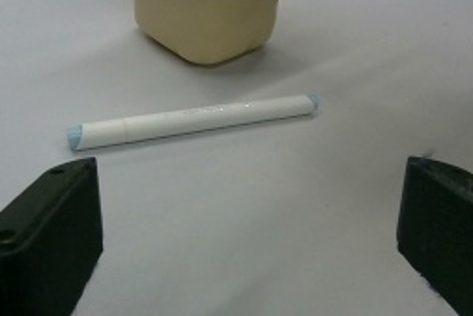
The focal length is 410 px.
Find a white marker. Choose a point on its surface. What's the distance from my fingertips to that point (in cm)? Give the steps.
Where the fingertips would meet: pixel (253, 178), depth ≈ 11.4 cm
White marker: pixel (103, 133), depth ≈ 20.4 cm
Forward = object depth − fingertip depth = 20.4 − 11.4 = 9.0 cm
Right of the fingertips ≈ -6.7 cm
Down from the fingertips ≈ -1.7 cm
Distance = √(forward² + right² + down²) = √(9.0² + (-6.7)² + (-1.7)²) = 11.3 cm
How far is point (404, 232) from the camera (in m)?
0.095
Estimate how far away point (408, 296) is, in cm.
17.1
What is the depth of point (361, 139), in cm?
24.6
